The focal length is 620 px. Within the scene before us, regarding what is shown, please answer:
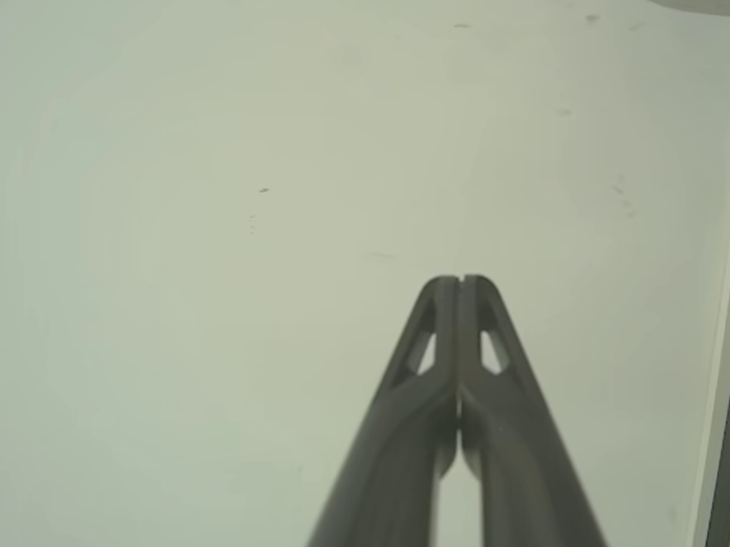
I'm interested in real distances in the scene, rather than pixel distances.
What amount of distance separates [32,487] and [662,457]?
83.2cm

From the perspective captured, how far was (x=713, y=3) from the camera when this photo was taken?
337 millimetres

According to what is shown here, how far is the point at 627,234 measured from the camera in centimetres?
67.2

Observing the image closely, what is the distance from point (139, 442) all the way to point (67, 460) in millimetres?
93

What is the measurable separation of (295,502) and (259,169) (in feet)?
1.504

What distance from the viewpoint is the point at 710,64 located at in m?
0.587

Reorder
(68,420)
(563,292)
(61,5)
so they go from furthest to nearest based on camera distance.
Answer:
1. (68,420)
2. (563,292)
3. (61,5)

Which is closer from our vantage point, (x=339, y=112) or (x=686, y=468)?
(x=339, y=112)

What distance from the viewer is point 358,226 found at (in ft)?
2.262

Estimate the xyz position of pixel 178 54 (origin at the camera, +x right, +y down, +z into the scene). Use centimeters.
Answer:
(-17.4, -20.8, 62.5)

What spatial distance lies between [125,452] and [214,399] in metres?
0.139

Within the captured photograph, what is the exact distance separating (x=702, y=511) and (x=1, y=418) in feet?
3.083

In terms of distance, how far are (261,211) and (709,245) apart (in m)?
0.514

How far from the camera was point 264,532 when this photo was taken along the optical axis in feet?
2.900

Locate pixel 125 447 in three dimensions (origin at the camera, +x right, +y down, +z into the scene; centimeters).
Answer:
(-29.3, 21.5, 82.5)

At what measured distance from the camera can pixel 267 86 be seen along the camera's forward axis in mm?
633

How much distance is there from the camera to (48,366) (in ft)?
2.550

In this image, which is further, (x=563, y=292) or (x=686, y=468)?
(x=686, y=468)

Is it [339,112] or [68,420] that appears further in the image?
[68,420]

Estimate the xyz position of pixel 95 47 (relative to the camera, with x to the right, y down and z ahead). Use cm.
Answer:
(-24.9, -21.2, 62.7)

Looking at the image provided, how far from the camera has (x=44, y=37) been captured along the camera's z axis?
0.626 metres

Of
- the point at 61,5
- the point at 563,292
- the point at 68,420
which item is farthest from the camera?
the point at 68,420

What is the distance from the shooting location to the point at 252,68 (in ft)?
2.056
